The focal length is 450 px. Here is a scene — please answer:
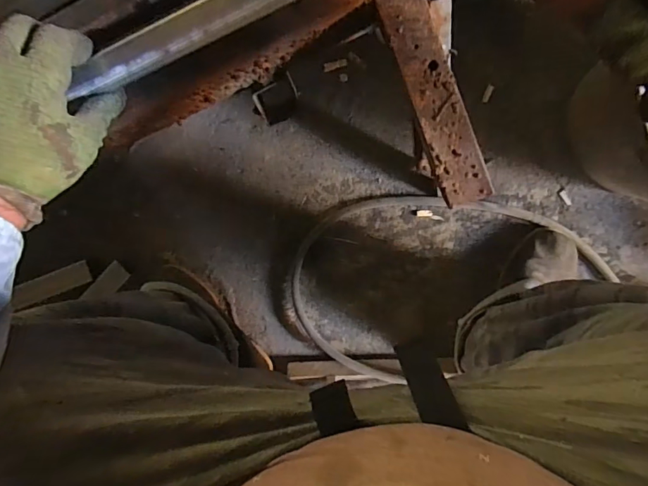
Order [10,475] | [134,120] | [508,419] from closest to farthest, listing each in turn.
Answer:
1. [10,475]
2. [508,419]
3. [134,120]

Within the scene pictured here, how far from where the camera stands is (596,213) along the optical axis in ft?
2.336

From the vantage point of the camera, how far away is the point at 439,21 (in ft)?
1.280

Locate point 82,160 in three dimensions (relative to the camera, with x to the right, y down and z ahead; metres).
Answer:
(-0.195, -0.067, 0.363)

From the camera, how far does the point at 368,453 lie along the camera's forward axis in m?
0.318

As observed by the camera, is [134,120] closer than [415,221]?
Yes

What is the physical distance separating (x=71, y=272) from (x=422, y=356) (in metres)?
0.609

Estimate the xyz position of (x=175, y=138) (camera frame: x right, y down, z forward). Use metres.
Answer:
(-0.259, -0.182, 0.783)

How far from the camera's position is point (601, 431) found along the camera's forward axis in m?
0.321

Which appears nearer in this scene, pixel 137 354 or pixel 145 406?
pixel 145 406

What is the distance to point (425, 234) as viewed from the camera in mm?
749

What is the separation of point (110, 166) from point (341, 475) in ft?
2.214

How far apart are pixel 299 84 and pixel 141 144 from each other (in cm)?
29.2

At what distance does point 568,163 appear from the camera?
0.716 meters

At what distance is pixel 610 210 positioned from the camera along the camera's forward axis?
2.328 feet

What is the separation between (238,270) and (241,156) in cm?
20.1

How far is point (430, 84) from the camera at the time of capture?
1.239 ft

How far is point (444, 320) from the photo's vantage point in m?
0.737

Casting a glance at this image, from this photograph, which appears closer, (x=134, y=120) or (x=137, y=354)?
(x=137, y=354)

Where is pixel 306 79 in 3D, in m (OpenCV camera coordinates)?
(-0.030, -0.274, 0.754)

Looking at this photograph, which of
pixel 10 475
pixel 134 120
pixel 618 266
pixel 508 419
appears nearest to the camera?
pixel 10 475

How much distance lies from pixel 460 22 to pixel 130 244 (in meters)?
0.649

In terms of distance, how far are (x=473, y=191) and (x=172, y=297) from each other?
412 millimetres
